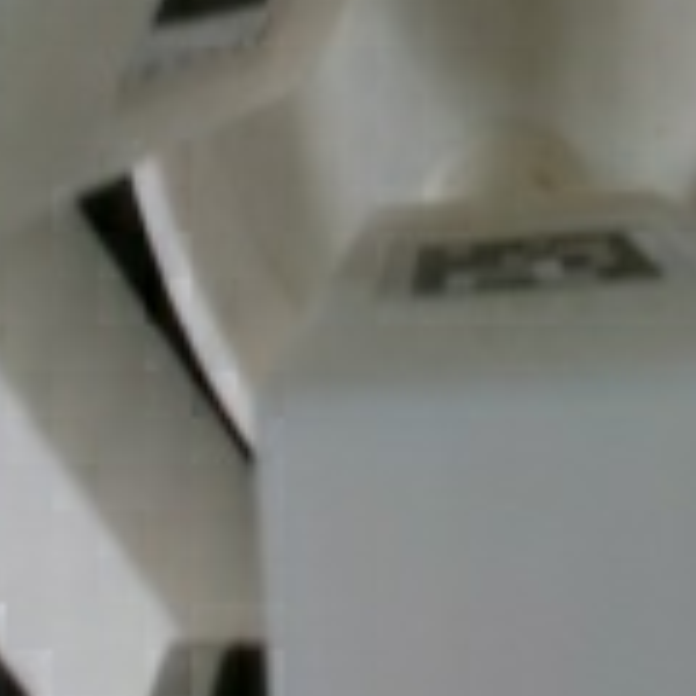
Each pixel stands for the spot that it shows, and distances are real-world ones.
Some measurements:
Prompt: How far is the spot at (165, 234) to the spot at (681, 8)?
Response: 7.4 cm

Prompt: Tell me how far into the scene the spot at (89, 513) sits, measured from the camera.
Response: 13.3 cm

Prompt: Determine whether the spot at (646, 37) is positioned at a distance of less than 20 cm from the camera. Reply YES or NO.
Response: YES

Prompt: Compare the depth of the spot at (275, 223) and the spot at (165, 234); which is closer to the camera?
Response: The spot at (165, 234)

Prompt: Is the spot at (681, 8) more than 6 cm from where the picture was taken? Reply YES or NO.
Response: YES

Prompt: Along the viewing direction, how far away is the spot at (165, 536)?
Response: 14.1 cm

